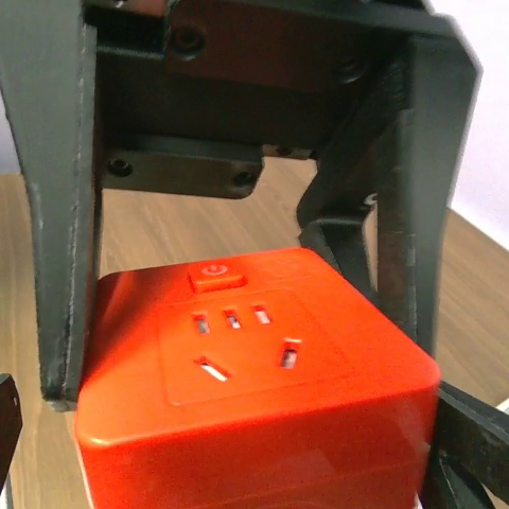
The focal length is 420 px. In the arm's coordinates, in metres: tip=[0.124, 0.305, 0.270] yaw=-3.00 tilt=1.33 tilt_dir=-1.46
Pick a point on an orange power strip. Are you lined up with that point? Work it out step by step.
Orange power strip: at (246, 384)
Spot straight below the gripper: (209, 398)
Error right in the image ≈ 0.002 m
Error up in the image ≈ -0.014 m (measured in the arm's xy plane; from this camera angle, the point appears above the landing spot)
Image right, in the arm's axes = (cos(yaw), sin(yaw)) = (cos(-3.00), sin(-3.00)) = (-0.990, -0.141)
Image up, in the arm's axes = (-sin(yaw), cos(yaw)) = (0.141, -0.990)
Move = error right × image right + error up × image up = 0.002 × (-0.990, -0.141) + (-0.014) × (0.141, -0.990) = (-0.004, 0.014) m
New position = tip + move = (0.124, 0.305) + (-0.004, 0.014) = (0.120, 0.319) m
Distance to move = √((-0.004)² + 0.014²) = 0.015 m
Lined up (within 0.02 m)? 0.015 < 0.02, so yes
